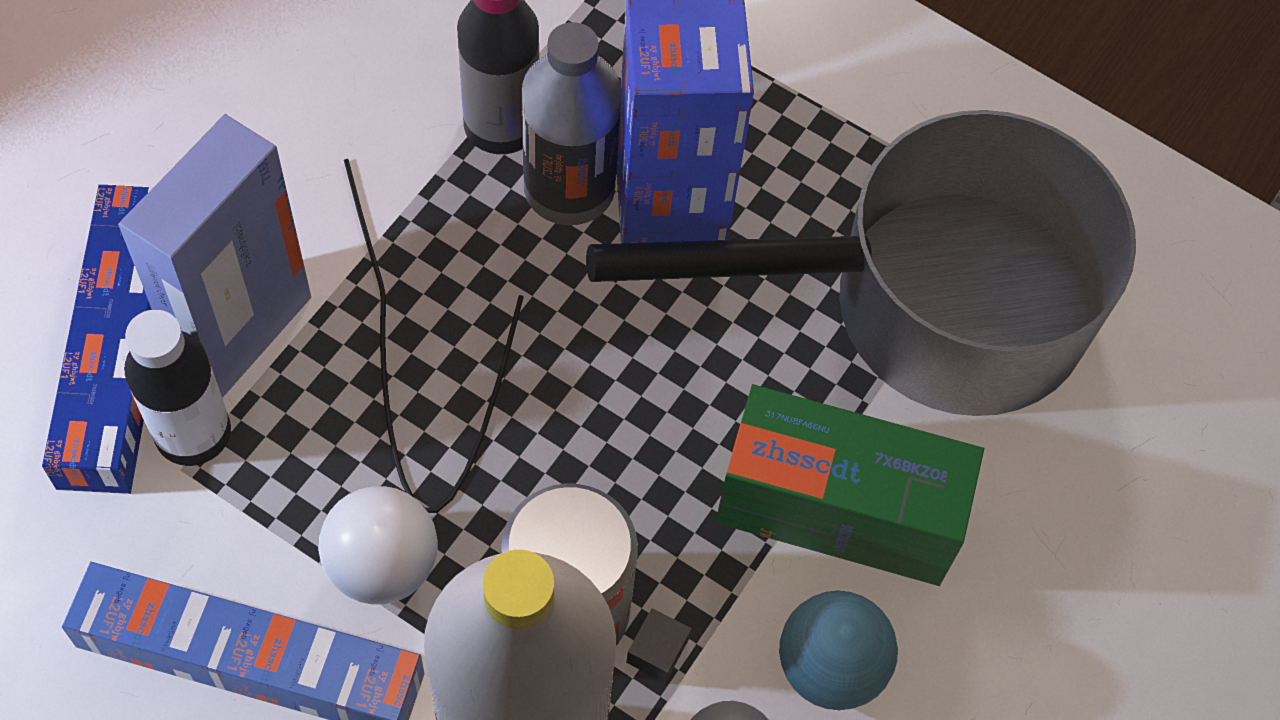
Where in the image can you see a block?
(658,645)

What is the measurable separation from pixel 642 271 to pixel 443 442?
175 millimetres

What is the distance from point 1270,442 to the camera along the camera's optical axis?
1.176m

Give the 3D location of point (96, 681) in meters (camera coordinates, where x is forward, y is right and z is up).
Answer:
(1.072, -0.313, -0.185)

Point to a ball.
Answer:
(378, 545)

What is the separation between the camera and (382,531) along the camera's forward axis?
41.28 inches

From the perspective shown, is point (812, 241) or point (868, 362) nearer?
point (812, 241)

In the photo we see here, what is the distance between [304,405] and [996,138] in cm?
46.9

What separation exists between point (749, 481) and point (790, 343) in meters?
0.153

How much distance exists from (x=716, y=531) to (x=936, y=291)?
223 mm

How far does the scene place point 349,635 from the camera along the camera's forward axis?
1051 millimetres

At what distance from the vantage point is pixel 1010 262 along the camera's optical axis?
122.1cm

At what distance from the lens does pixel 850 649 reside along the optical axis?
103.2 cm

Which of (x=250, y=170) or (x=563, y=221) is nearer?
(x=250, y=170)

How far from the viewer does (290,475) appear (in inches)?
44.65

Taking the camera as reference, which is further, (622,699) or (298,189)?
(298,189)

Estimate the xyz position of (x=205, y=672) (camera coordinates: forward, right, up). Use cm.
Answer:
(104.8, -24.5, -17.6)

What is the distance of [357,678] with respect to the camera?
1.040 m

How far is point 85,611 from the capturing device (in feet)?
3.446
